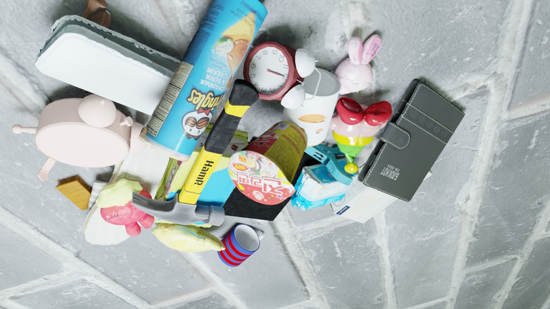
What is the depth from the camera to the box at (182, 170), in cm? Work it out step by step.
Edges: (237, 130), (213, 205)
Real size parallel to the image plane: about 14.8 cm
Apparent size = sqrt((237 - 213)^2 + (205 - 130)^2) = 79 px
Focal length: about 390 px
Distance = focal length * real size / apparent size = 390 * 14.8 / 79 = 73.1 cm
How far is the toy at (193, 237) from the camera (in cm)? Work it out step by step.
Edges: (154, 235), (222, 242)
Real size parallel to the image plane: about 14.7 cm
Apparent size = sqrt((222 - 154)^2 + (242 - 235)^2) = 68 px
Distance = focal length * real size / apparent size = 390 * 14.7 / 68 = 84.3 cm
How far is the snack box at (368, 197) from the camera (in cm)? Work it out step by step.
Edges: (331, 206), (397, 198)
Real size parallel to the image plane: about 14.8 cm
Apparent size = sqrt((397 - 331)^2 + (206 - 198)^2) = 66 px
Distance = focal length * real size / apparent size = 390 * 14.8 / 66 = 87.5 cm
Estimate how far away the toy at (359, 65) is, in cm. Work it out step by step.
Edges: (357, 36), (342, 95)
Real size parallel to the image plane: about 9.6 cm
Apparent size = sqrt((357 - 342)^2 + (95 - 36)^2) = 61 px
Distance = focal length * real size / apparent size = 390 * 9.6 / 61 = 61.4 cm
